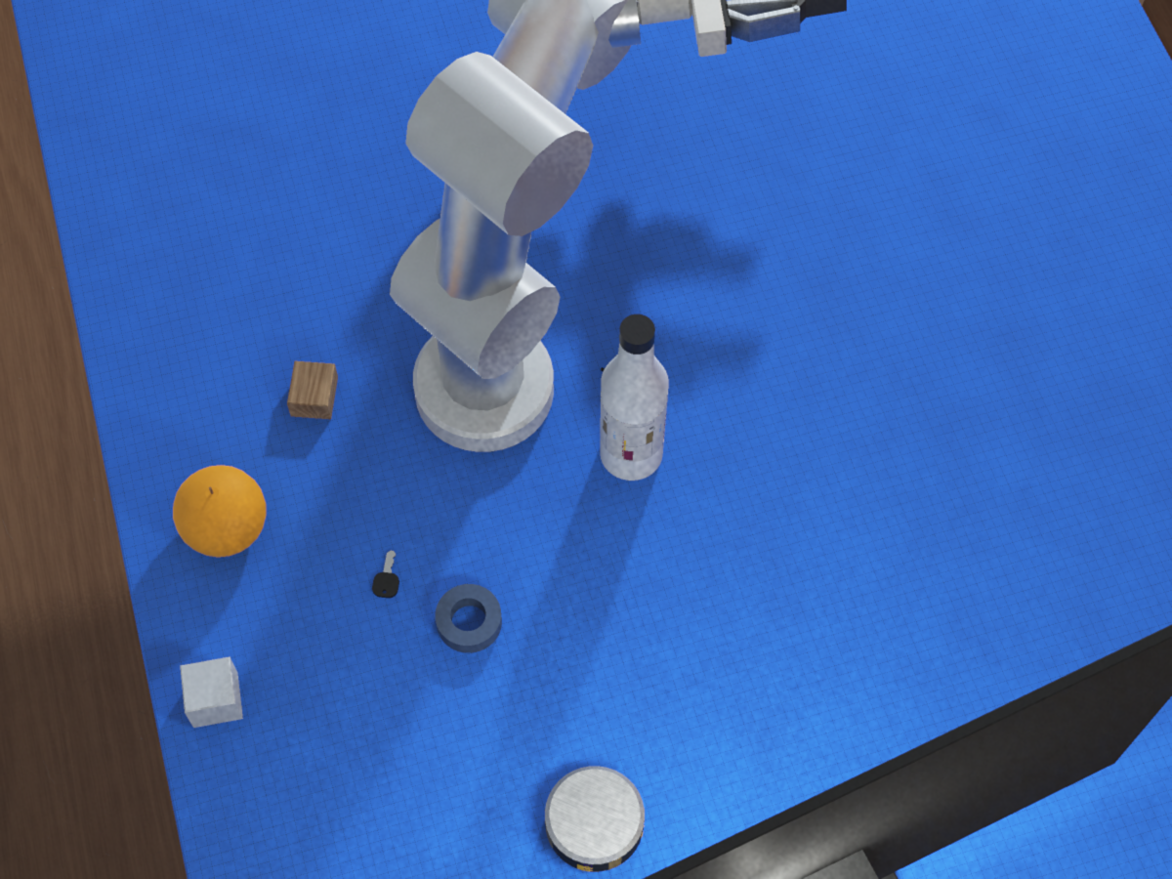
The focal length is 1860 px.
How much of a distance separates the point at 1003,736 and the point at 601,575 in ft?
1.871

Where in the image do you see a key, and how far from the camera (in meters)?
(386, 579), 1.711 meters

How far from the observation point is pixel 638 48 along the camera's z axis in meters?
1.993

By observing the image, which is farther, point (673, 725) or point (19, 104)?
point (19, 104)

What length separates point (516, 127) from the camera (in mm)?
1441

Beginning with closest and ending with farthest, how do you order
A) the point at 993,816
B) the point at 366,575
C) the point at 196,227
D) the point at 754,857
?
the point at 754,857
the point at 993,816
the point at 366,575
the point at 196,227

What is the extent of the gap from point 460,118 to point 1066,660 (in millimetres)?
731

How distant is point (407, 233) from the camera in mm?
1886

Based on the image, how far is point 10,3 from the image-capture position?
9.496 feet

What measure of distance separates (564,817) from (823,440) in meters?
0.450

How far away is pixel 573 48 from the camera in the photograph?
1.650 metres

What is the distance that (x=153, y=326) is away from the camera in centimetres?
183.7

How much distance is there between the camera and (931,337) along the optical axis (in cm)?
183.1

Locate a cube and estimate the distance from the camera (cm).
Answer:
(211,691), 161.9 cm

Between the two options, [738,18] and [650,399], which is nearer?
[650,399]

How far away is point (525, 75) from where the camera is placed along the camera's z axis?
152.9cm

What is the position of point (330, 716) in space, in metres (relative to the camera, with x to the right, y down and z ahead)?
(-0.227, 0.246, 1.655)

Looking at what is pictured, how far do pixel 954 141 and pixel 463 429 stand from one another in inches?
24.14

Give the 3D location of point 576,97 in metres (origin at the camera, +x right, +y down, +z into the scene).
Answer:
(-0.010, -0.361, 1.964)
